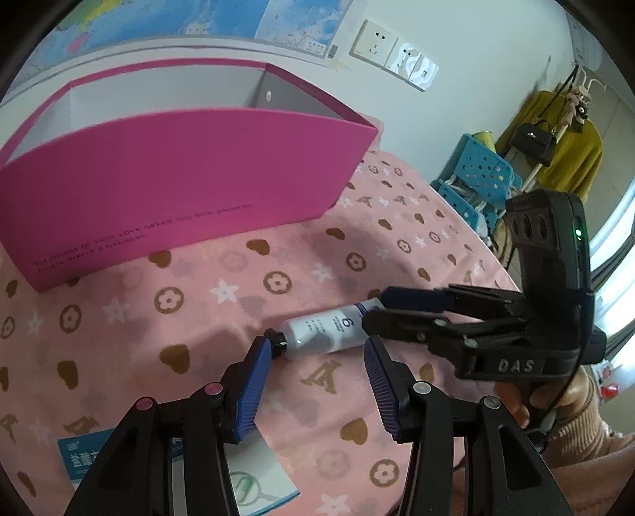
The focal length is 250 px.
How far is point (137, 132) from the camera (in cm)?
7.8
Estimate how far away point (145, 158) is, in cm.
9.3
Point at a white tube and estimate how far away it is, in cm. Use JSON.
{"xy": [333, 330], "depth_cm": 14.4}
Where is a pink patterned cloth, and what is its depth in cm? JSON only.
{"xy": [157, 325], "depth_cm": 12.5}
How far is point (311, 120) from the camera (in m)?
0.132
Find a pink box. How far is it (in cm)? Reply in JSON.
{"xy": [137, 160], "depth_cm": 9.0}
